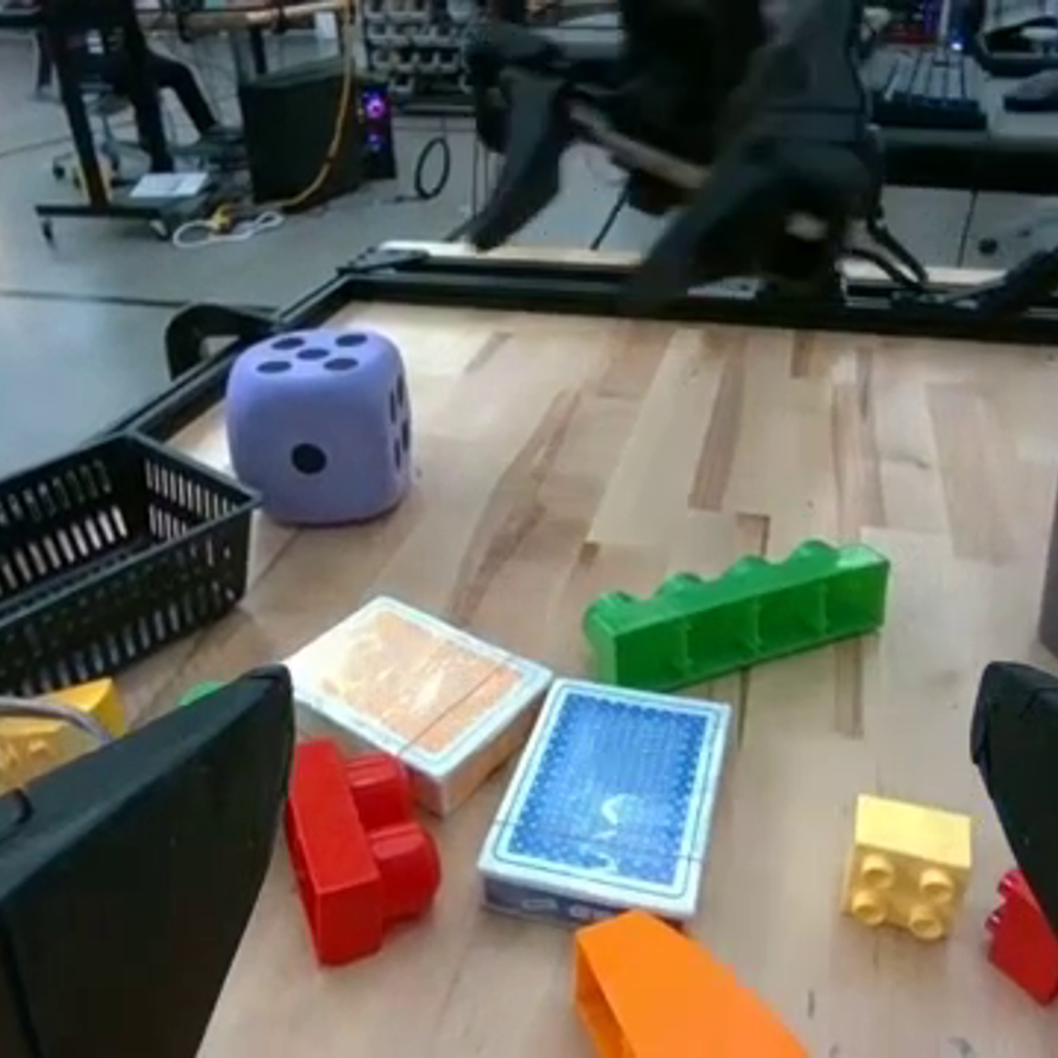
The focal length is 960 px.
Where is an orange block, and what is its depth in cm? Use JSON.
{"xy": [659, 1000], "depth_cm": 23.0}
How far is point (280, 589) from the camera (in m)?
0.44
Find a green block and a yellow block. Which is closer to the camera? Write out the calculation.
Green block: at (777, 606), depth ~ 37.8 cm
Yellow block: at (909, 853), depth ~ 26.7 cm
Depths: 26.7 < 37.8
Answer: yellow block
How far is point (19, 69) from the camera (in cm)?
603.5
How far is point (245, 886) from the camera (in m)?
0.09
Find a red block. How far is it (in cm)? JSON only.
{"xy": [365, 868], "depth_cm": 26.8}
